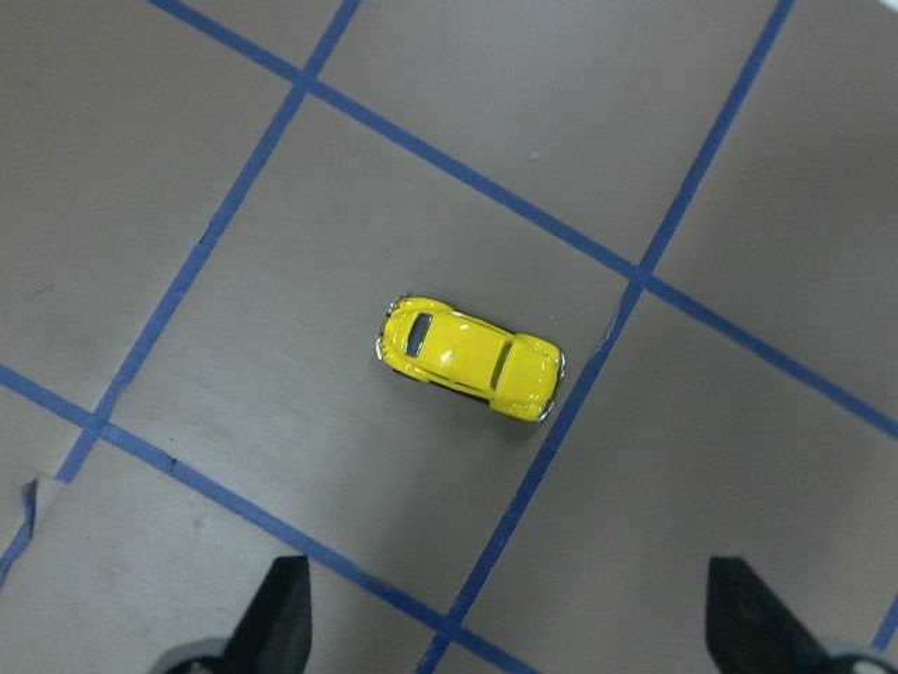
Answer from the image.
[request] How much higher or lower than the tool line is the yellow beetle car, as seen by the wrist camera in centimetres?
[reply] 1.8 up
[request] Lateral shift needed to align the end effector with the yellow beetle car in centimetres?
[reply] 2.1 to the right
